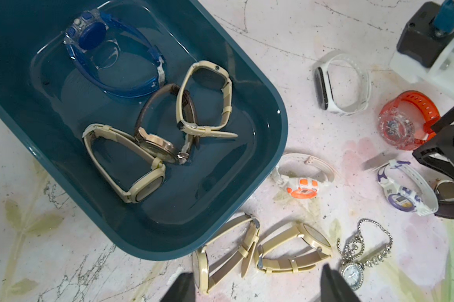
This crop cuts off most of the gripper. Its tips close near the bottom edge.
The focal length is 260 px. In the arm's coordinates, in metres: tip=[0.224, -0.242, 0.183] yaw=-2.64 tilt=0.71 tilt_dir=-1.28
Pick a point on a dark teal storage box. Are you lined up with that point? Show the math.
Dark teal storage box: at (11, 12)
Going straight down, the gripper lands at: (228, 233)
Gap right in the picture ≈ -0.186 m
Gap up in the picture ≈ 0.173 m
Picture right, in the arm's axes = (cos(yaw), sin(yaw)) = (cos(-2.64), sin(-2.64)) = (-0.877, -0.481)
Picture up, in the arm's axes = (-sin(yaw), cos(yaw)) = (0.481, -0.877)
Move = gap right × picture right + gap up × picture up = -0.186 × (-0.877, -0.481) + 0.173 × (0.481, -0.877) = (0.246, -0.062) m
Goal = tip + move = (0.224, -0.242) + (0.246, -0.062) = (0.470, -0.304) m
Distance to move = √(0.246² + (-0.062)²) = 0.254 m
Lined up (within 0.02 m)? 0.254 ≥ 0.02, so no
